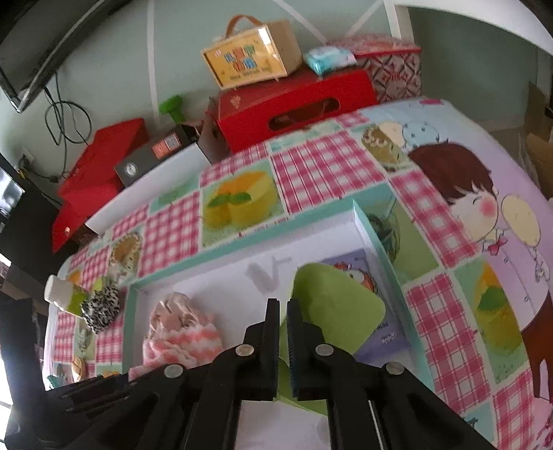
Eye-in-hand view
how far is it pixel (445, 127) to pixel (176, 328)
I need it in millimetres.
427 mm
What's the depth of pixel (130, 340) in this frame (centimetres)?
20.9 cm
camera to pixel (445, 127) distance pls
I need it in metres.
0.245 m
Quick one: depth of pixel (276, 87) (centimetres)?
42.3 cm
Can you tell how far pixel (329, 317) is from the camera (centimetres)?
13.1 cm
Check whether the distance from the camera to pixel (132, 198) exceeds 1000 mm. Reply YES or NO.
NO
